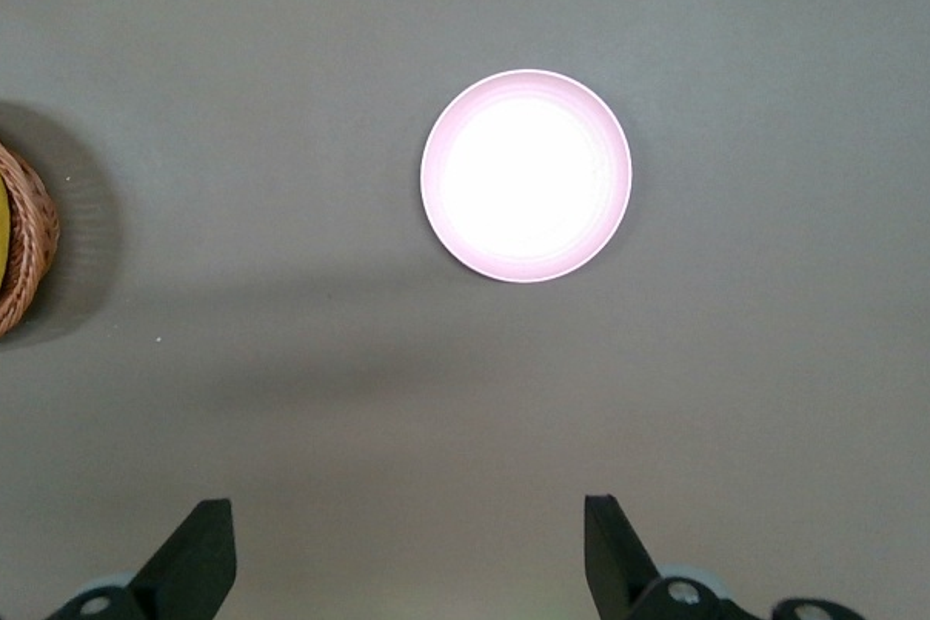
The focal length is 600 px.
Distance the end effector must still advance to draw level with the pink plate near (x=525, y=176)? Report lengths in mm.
422 mm.

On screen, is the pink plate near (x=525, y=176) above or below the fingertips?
Above.

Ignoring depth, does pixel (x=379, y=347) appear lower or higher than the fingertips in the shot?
Higher.

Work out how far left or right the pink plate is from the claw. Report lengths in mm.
Right 89 mm.

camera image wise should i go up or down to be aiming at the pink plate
Up.

